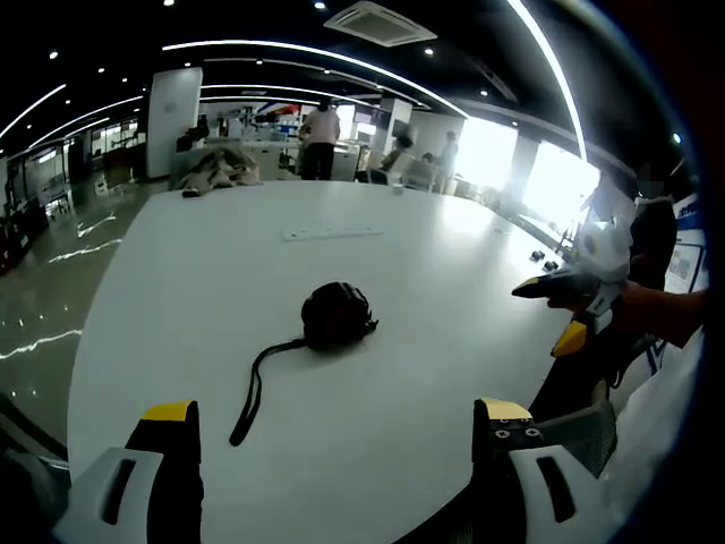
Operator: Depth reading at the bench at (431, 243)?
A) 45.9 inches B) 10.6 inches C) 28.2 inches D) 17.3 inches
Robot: C)
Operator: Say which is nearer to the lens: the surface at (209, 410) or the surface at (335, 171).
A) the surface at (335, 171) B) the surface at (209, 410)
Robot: B)
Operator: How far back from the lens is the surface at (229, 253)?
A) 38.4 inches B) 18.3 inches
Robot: B)
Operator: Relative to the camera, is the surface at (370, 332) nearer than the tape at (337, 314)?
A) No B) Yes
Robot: A)
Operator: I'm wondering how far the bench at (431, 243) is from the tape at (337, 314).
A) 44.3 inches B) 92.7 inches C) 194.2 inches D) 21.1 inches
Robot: D)
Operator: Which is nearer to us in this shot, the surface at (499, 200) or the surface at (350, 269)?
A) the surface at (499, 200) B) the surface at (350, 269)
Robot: B)
